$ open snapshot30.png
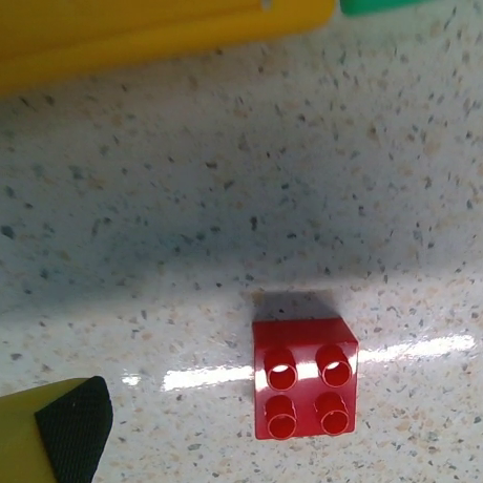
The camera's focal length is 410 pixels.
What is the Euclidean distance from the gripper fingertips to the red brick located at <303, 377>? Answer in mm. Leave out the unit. 31
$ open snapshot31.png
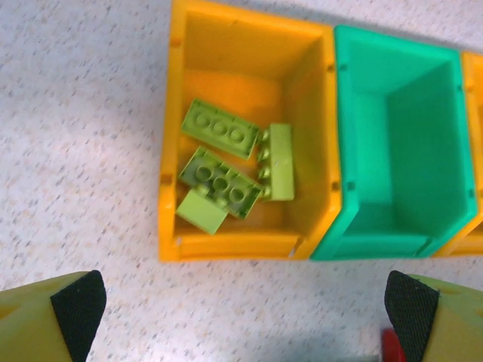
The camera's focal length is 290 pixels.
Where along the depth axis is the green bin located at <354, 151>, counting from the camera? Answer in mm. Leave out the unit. 206
